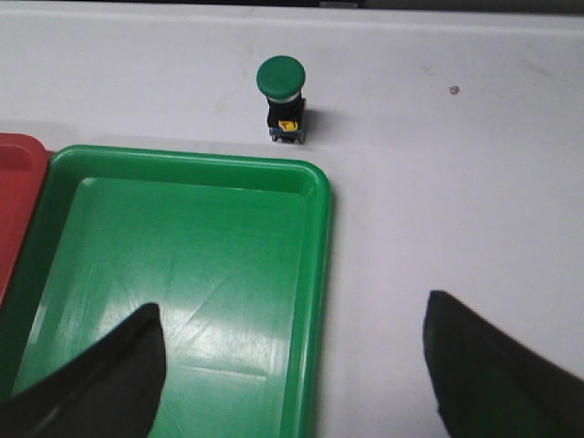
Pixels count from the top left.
Input: Range to point (x=390, y=206) in centimetres? Answer in JSON.
Output: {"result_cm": 37.9}
Input: Is the gap between the camera and point (x=309, y=286) smaller than 64 centimeters? Answer in JSON.
Output: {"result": true}
Input: how much behind point (x=175, y=350) is point (x=186, y=23)
Use centimetres. Answer in JSON.
Output: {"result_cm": 12.6}
